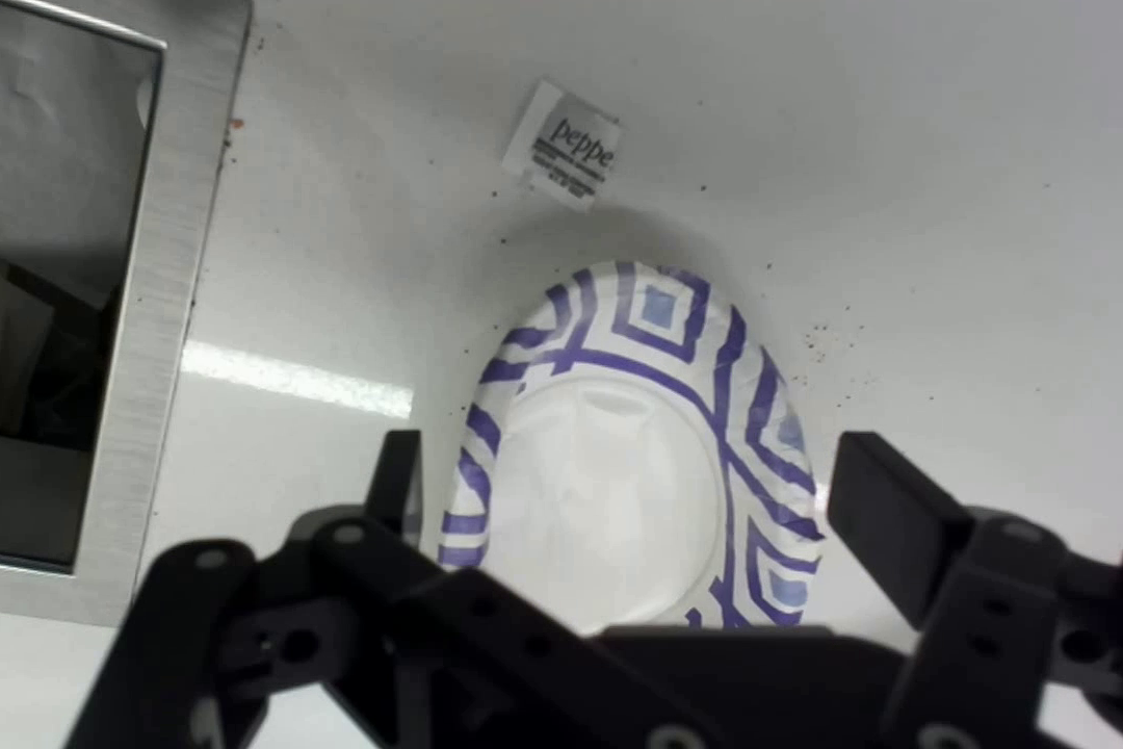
Operator: Could you tell me whether the pepper packet would fit into a gap 50 millimeters wide?
Robot: Yes.
Operator: Between the pepper packet and the white plate, what's closest to the camera?
Robot: The pepper packet.
